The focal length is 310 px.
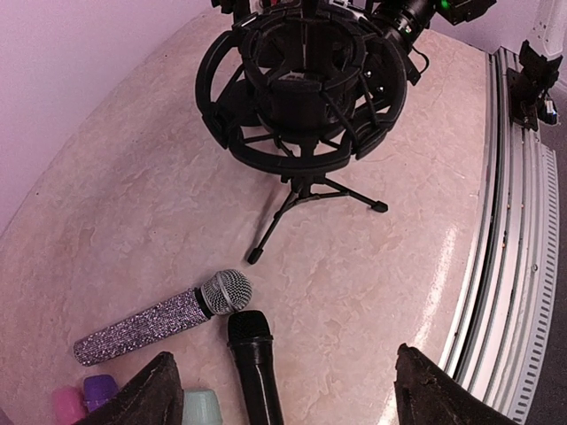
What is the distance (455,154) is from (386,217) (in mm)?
180

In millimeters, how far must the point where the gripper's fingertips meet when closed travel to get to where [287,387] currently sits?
265

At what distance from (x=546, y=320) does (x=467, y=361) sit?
0.151m

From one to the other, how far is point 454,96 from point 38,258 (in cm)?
78.9

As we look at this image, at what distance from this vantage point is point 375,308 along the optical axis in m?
0.353

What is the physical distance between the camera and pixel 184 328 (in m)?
0.323

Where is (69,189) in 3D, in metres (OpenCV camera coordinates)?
(-0.363, -0.041, 0.443)

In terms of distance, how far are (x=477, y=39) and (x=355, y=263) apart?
73.6 centimetres

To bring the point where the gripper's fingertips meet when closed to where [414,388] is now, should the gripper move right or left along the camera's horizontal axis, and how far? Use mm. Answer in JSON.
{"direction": "right", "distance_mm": 37}

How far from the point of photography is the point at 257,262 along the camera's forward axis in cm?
38.3

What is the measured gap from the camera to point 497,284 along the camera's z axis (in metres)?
0.355

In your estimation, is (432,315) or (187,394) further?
(432,315)

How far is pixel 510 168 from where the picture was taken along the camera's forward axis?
44.1 centimetres

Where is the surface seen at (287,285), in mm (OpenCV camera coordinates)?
(4, 87, 369)

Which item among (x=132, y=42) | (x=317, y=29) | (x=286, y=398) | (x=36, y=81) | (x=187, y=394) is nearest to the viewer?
(x=317, y=29)

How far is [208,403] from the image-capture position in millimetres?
278

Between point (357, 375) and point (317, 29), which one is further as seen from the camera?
point (357, 375)

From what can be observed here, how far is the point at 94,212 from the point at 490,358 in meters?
0.598

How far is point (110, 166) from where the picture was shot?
18.02 inches

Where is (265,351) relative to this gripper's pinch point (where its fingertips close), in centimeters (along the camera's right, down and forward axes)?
(-2.1, 9.1, 20.4)

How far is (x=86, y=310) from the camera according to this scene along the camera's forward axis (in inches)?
13.96

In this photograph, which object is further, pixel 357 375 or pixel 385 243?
pixel 385 243

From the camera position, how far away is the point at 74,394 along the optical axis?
27.9 centimetres

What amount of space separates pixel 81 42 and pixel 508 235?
0.779 metres

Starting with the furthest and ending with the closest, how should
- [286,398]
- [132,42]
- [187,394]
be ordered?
[132,42] > [286,398] > [187,394]

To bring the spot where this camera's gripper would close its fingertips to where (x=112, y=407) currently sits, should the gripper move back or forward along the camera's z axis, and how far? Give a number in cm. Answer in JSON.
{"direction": "back", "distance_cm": 3.6}

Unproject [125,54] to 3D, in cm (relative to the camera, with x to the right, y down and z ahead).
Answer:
(-32.6, -32.6, 52.9)
